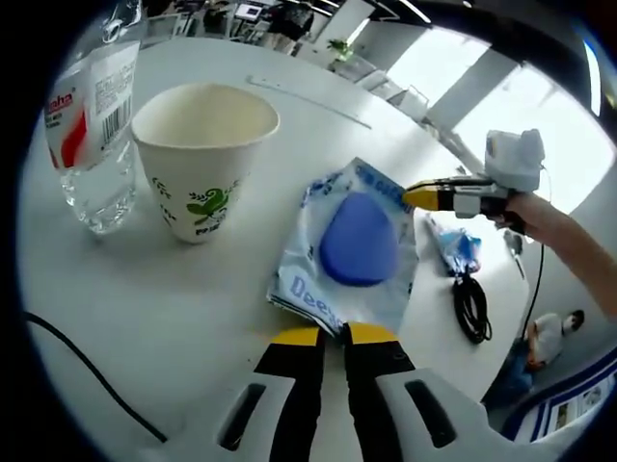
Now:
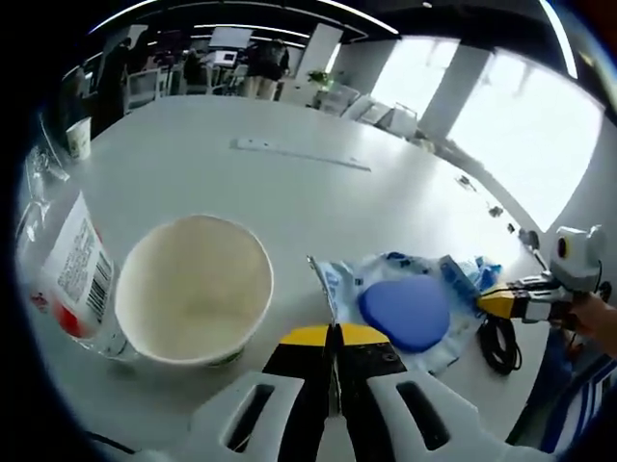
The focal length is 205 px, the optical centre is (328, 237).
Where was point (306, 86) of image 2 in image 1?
[324, 51]
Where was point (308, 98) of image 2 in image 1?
[323, 63]
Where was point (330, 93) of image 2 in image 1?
[346, 64]
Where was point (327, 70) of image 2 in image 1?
[348, 41]
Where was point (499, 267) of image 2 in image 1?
[479, 241]
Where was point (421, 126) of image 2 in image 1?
[430, 114]
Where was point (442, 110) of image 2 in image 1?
[455, 104]
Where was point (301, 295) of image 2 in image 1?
[290, 199]
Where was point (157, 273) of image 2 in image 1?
[171, 124]
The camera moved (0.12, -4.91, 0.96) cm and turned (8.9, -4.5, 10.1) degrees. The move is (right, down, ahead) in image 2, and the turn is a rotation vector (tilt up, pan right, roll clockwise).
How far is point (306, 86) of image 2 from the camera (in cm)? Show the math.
Match in image 1: (324, 51)
Lens distortion: too large to triangulate
Estimated depth ≈ 230.5 cm
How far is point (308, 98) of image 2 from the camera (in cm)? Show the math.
Match in image 1: (323, 63)
Lens distortion: too large to triangulate
Estimated depth ≈ 245.0 cm
